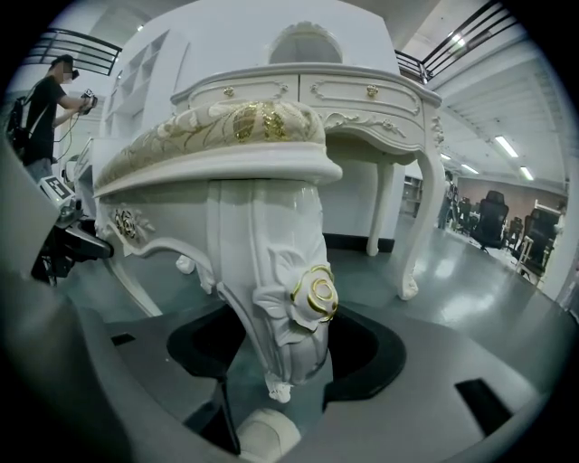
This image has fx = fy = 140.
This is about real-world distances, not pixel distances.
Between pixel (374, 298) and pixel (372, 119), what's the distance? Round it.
61 cm.
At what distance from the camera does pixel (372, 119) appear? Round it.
28 cm.
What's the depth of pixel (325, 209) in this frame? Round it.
81 cm.
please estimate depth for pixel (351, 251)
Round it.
79 cm.
